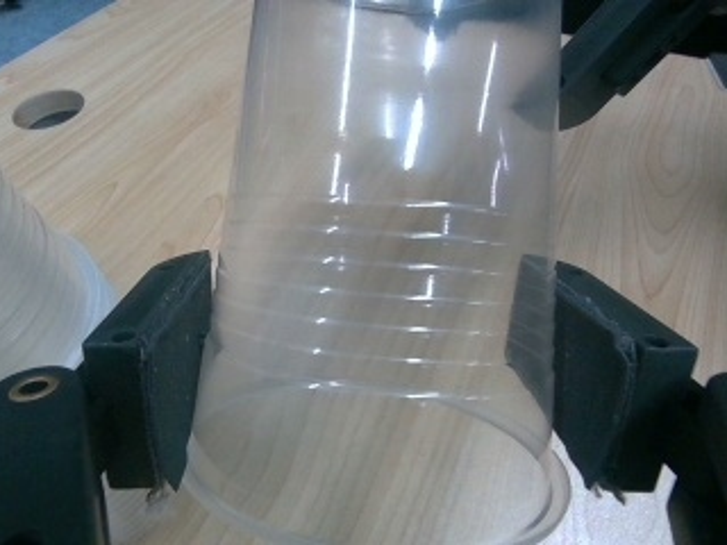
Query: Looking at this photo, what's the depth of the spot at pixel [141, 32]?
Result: ~40.6 centimeters
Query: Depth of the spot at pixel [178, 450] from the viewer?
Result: ~7.9 centimeters
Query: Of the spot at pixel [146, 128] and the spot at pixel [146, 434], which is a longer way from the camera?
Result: the spot at pixel [146, 128]
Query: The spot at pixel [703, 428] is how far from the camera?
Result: ~7.0 centimeters
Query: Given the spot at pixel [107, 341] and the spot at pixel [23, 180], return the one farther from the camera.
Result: the spot at pixel [23, 180]
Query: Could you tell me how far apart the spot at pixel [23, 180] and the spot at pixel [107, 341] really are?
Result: ~28.4 centimeters
